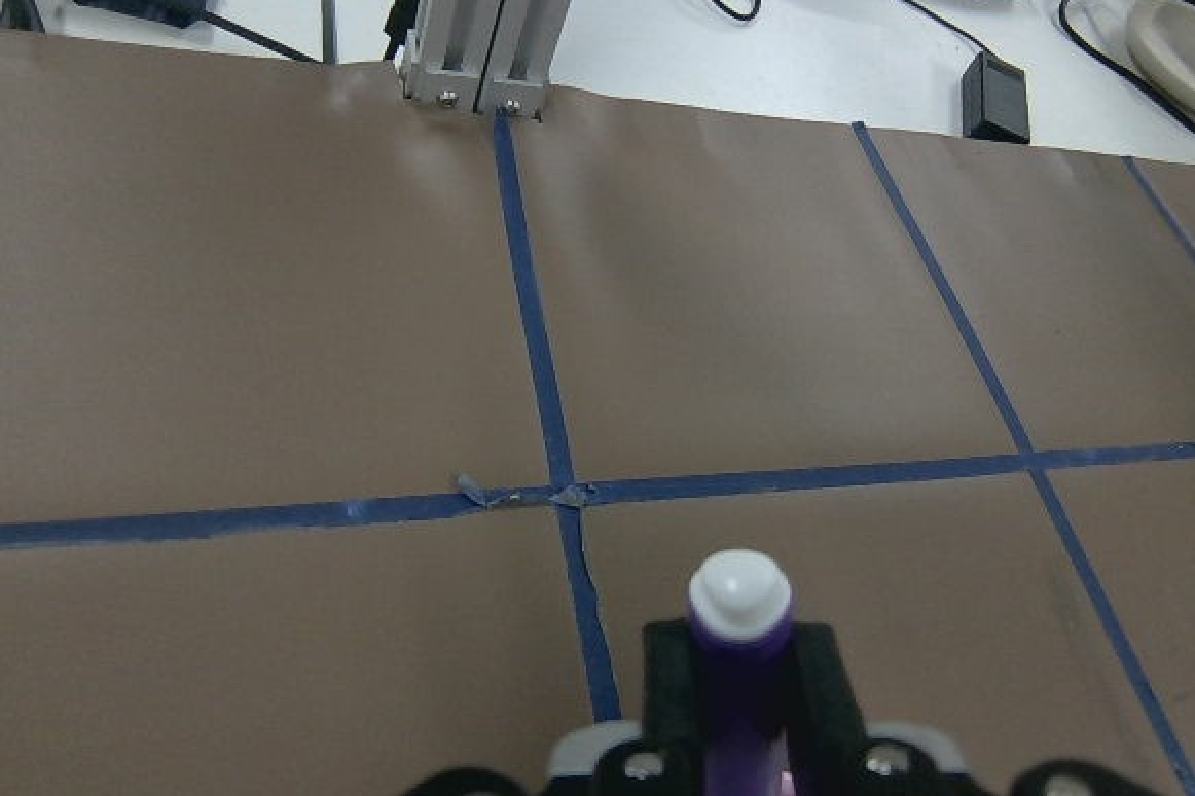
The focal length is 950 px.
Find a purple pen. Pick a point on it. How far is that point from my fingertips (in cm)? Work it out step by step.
Where the fingertips would meet: at (737, 683), depth ≈ 16.0 cm
Purple pen: at (737, 589), depth ≈ 14.4 cm
Ahead = object depth - fingertip depth = 14.4 - 16.0 = -1.6 cm
Right of the fingertips ≈ -0.1 cm
Down from the fingertips ≈ -2.0 cm
Distance = √(ahead² + right² + down²) = √((-1.6)² + (-0.1)² + (-2.0)²) = 2.6 cm
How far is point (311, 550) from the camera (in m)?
0.327
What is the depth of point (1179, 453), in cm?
52.1
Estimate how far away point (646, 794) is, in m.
0.107
